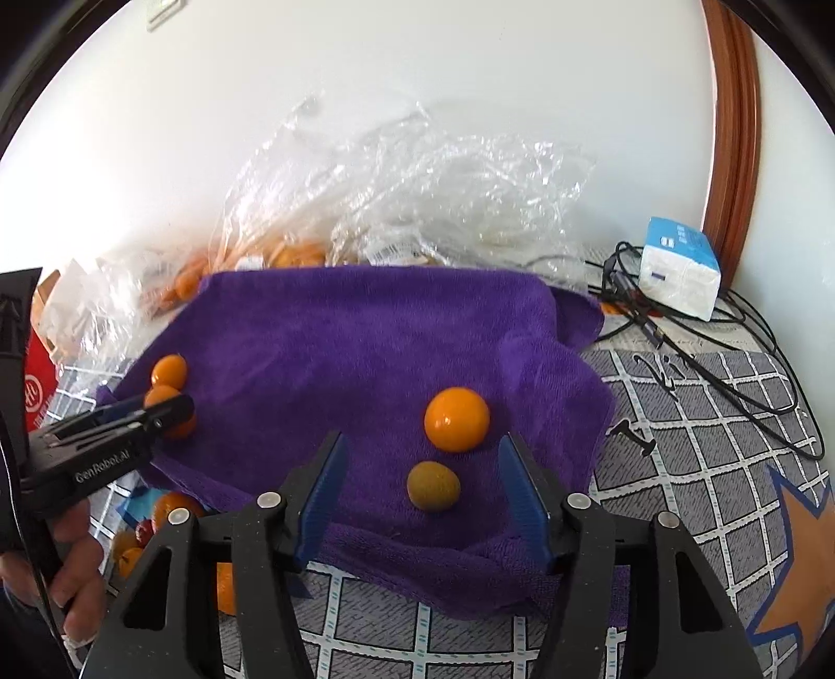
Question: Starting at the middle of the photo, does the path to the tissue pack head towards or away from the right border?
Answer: Towards.

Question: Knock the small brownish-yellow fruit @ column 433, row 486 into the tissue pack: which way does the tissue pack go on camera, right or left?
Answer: Right.

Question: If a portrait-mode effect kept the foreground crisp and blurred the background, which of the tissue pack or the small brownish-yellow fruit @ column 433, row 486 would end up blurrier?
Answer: The tissue pack.

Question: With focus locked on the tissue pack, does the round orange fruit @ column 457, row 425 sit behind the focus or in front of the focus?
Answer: In front of the focus.

